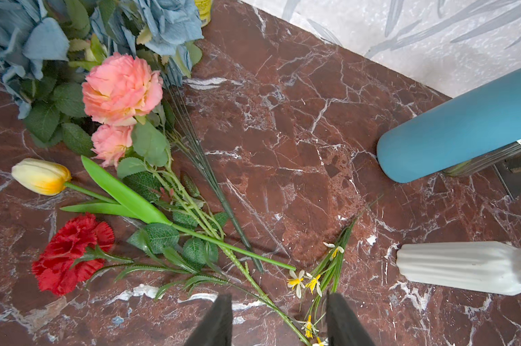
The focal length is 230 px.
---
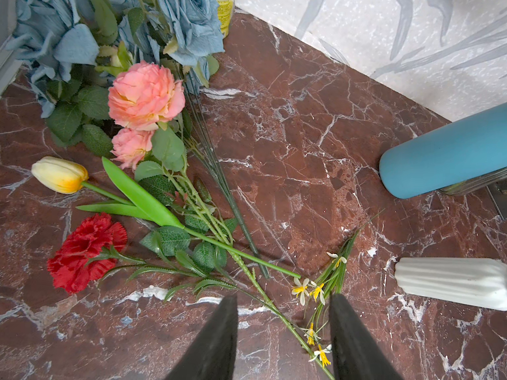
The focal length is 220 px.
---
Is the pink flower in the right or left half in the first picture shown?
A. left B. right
A
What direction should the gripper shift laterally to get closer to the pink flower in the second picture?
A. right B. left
B
